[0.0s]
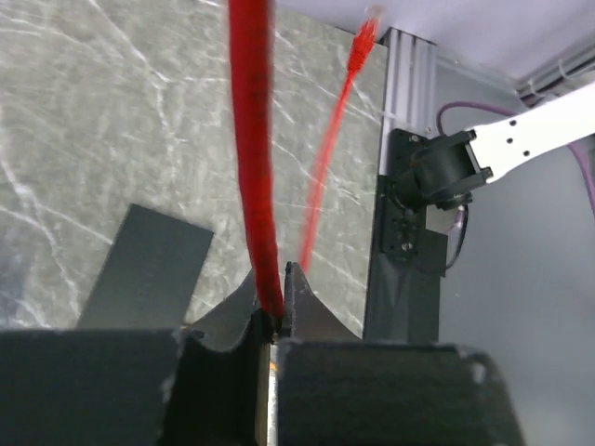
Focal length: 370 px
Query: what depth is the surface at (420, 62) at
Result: It's about 620 millimetres away.
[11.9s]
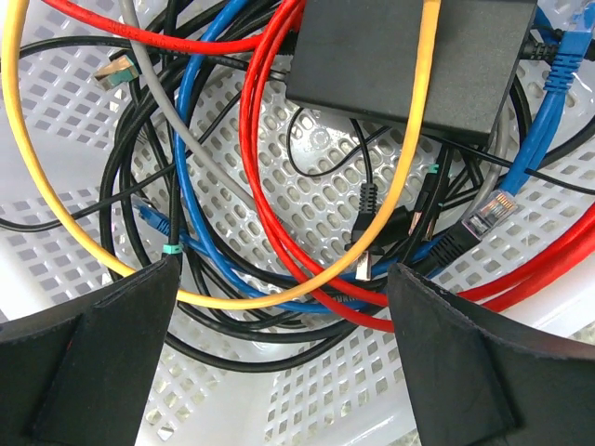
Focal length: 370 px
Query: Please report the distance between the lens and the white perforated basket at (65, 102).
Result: Depth: 214 millimetres.
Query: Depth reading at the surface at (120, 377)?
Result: Somewhere near 102 millimetres.
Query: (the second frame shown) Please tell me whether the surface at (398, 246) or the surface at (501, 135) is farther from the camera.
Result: It's the surface at (398, 246).
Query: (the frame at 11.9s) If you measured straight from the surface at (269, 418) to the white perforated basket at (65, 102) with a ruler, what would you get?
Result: That's roughly 221 millimetres.
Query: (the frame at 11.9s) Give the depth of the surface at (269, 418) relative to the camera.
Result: It's roughly 209 millimetres from the lens.
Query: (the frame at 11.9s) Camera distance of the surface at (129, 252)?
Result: Around 234 millimetres.
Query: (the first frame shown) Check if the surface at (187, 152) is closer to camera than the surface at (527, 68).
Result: yes
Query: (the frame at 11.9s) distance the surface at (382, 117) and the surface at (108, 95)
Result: Close to 169 millimetres.
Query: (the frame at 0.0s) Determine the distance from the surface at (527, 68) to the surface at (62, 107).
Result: 757 millimetres or so.
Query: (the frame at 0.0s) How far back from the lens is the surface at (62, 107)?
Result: About 434 millimetres from the camera.
